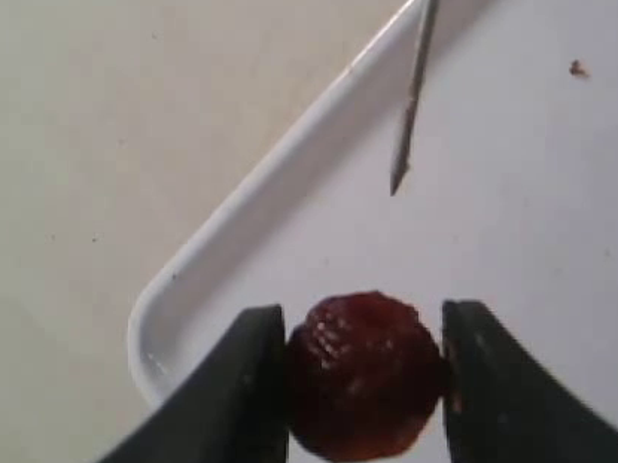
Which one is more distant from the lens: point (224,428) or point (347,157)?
point (347,157)
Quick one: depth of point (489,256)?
238 millimetres
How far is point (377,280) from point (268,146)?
63 millimetres
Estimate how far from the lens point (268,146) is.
267 millimetres
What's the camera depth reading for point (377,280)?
255 millimetres
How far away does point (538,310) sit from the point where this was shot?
234 millimetres
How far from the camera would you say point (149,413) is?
301 millimetres
